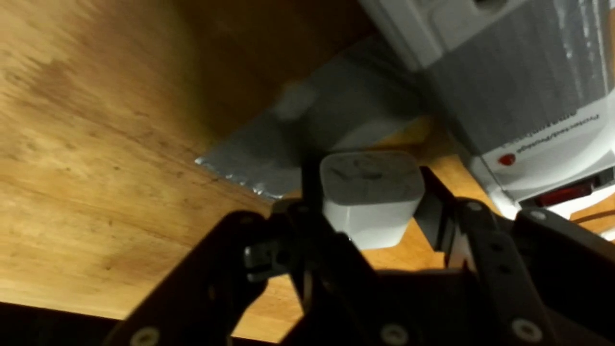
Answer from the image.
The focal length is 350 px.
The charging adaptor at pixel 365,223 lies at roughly 149 mm from the camera.
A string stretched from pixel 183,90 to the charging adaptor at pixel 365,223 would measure 89 mm.
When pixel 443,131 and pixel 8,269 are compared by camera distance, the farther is pixel 8,269.
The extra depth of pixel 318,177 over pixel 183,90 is 26 mm.
